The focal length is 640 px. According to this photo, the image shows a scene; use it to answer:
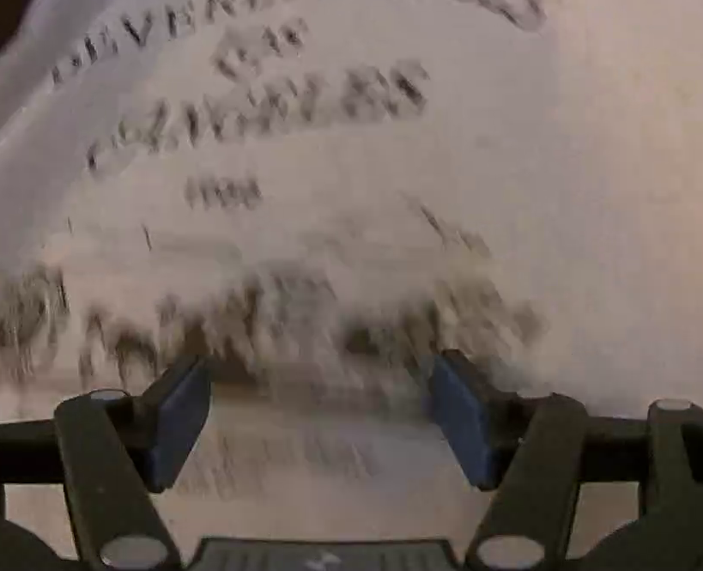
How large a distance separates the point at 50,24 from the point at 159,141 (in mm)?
123

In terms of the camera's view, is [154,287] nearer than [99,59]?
Yes

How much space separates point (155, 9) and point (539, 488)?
0.917 feet

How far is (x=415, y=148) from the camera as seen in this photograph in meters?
0.19

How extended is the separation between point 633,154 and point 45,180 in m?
0.21

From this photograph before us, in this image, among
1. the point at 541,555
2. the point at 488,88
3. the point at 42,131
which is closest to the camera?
the point at 541,555

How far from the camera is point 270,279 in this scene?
0.18m

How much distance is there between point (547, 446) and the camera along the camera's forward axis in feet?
0.27

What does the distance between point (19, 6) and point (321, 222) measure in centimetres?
22.2

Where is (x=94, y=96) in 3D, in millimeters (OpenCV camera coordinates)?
(-109, -79, 249)

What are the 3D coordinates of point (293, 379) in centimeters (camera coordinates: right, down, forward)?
(-1.5, 2.5, 16.7)

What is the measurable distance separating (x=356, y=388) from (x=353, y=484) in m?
0.03

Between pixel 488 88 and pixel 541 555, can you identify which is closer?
pixel 541 555

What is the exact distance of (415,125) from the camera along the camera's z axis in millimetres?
190

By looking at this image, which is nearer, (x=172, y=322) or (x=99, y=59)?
(x=172, y=322)

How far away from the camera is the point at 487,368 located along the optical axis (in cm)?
15.1

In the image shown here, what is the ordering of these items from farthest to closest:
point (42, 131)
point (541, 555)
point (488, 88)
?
1. point (42, 131)
2. point (488, 88)
3. point (541, 555)

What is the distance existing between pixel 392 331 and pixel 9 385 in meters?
0.13

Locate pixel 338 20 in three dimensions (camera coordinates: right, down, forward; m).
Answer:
(-0.004, -0.099, 0.227)

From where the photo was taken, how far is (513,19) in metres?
0.20

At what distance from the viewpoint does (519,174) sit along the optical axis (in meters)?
0.17

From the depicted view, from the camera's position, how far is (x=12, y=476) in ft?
0.27

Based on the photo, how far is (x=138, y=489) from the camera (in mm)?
70
